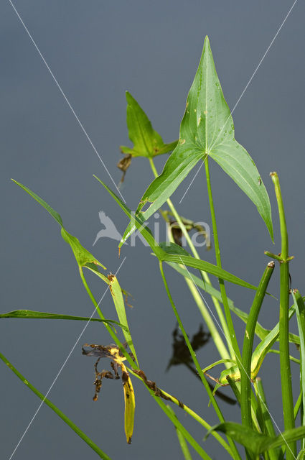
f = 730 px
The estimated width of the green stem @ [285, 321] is 0.7 cm.
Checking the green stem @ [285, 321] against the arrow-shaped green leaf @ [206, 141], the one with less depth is the green stem.
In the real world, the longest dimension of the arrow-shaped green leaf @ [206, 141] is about 20.8 cm.
